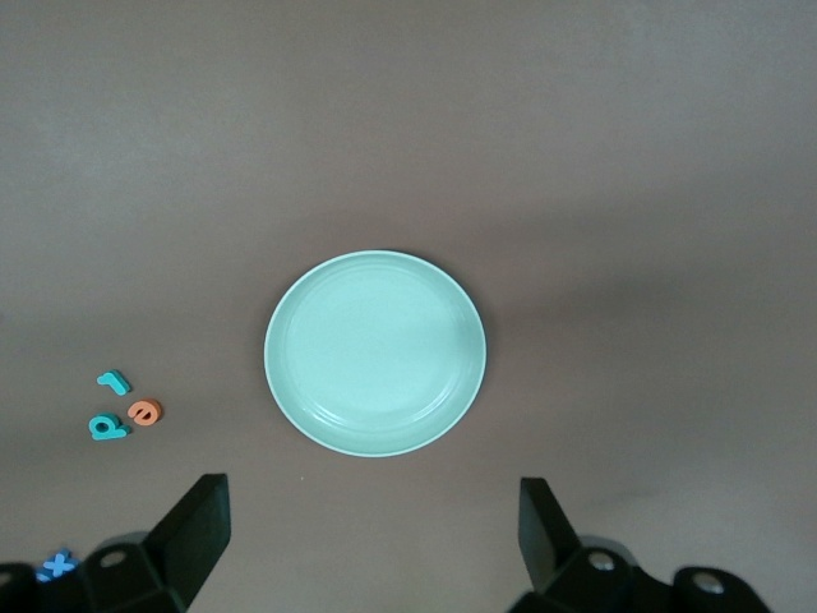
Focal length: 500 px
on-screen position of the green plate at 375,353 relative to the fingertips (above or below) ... above
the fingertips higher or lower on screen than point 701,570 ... higher
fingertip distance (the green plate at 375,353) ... 30.4 cm
